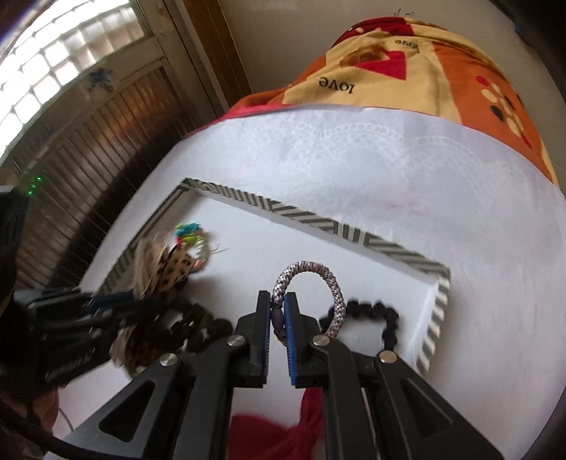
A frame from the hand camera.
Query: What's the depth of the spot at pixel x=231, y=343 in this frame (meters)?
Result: 0.075 m.
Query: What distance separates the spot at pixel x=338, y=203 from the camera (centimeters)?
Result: 21.6 cm.
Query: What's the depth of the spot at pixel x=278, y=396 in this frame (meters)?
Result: 0.145 m.
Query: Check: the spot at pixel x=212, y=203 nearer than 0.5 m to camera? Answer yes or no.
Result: Yes.
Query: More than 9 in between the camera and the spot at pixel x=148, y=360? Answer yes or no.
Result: No.
